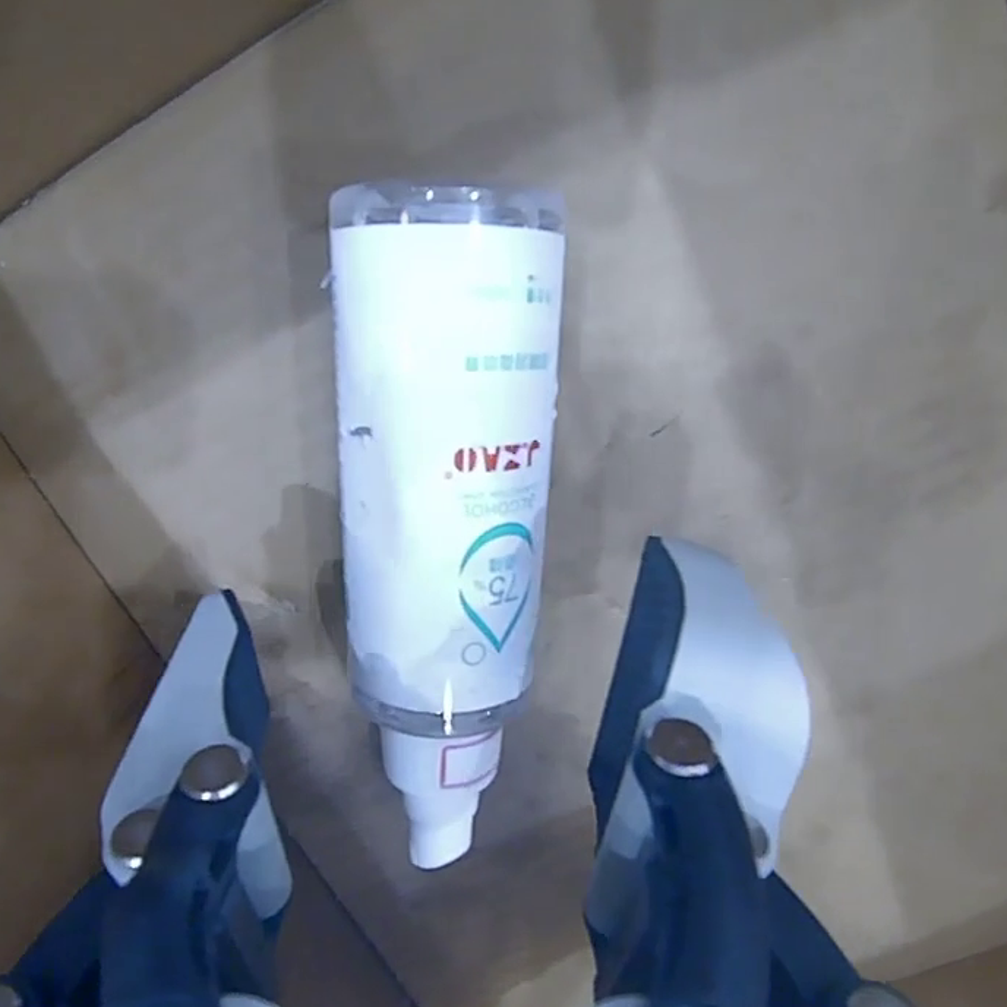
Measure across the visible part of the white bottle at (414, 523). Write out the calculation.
Actual span ≈ 3.5 cm
Endpoints: (343, 526), (545, 520)
Span in the image = √((545 - 343)² + (526 - 520)²) = 202 px
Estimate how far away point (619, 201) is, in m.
0.13
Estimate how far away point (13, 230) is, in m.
0.14
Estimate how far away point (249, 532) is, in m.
0.16
